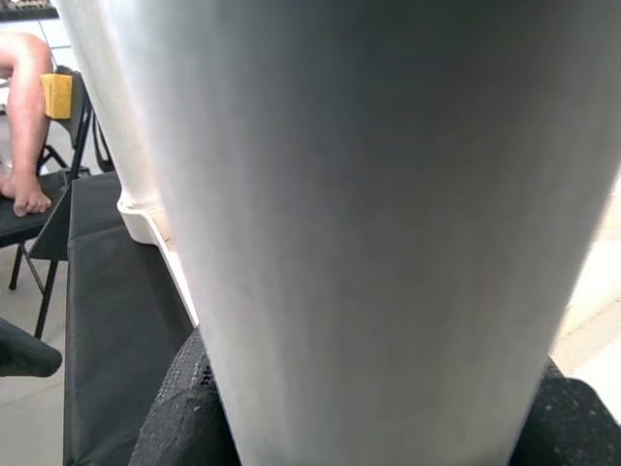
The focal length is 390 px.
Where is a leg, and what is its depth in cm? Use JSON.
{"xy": [359, 223], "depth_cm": 4.9}
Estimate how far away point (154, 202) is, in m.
0.355
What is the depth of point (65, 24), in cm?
28.0
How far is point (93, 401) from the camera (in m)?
0.236
